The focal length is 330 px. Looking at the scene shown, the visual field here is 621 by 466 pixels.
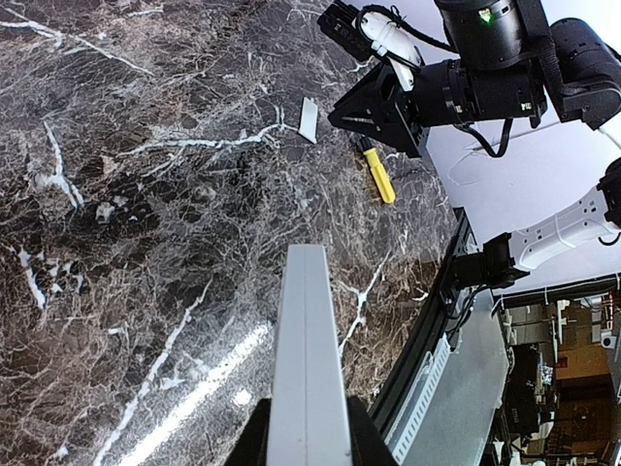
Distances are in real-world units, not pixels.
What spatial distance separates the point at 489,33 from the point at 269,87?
248mm

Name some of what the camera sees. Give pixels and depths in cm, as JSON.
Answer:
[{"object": "remote control", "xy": [309, 360], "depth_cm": 9.2}]

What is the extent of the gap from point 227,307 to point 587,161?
75.0cm

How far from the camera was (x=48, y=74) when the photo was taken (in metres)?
0.182

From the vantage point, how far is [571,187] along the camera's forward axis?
0.567 meters

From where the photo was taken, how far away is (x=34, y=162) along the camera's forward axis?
172 millimetres

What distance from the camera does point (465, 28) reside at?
16.8 cm

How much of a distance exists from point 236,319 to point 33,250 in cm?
16.5

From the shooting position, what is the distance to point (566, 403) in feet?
10.071

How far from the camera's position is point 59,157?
0.611 feet

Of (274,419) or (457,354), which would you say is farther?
(457,354)

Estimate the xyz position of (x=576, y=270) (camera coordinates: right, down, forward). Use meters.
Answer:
(0.672, 0.088, 0.620)

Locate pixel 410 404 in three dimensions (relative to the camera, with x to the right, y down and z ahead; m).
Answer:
(0.154, 0.241, 0.415)

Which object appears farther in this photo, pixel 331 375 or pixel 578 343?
pixel 578 343

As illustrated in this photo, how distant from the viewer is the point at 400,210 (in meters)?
0.503

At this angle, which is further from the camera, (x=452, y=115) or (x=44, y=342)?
(x=452, y=115)

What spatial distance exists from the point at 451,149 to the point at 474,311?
1.204 ft

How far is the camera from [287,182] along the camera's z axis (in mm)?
341
